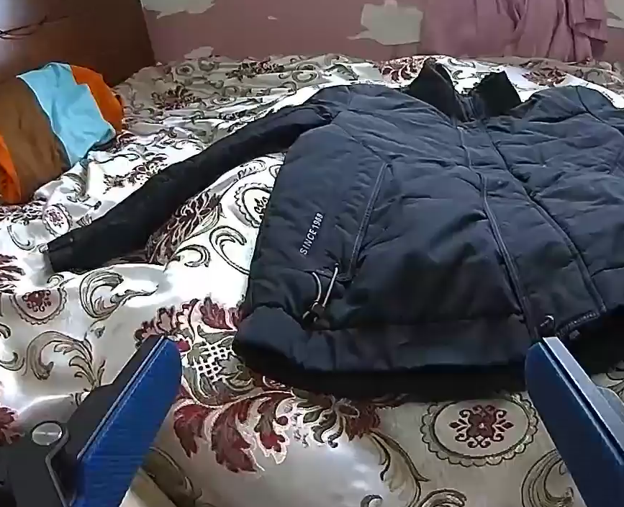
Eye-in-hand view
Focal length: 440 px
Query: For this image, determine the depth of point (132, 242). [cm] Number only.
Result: 53.9
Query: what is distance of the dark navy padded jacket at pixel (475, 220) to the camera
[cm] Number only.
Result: 39.3
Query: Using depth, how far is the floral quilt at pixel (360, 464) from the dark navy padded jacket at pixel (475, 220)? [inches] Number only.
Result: 9.5
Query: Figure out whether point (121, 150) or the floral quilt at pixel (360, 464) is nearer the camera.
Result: floral quilt at pixel (360, 464)
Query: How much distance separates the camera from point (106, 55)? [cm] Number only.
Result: 126.4
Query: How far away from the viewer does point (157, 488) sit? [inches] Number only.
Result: 10.9
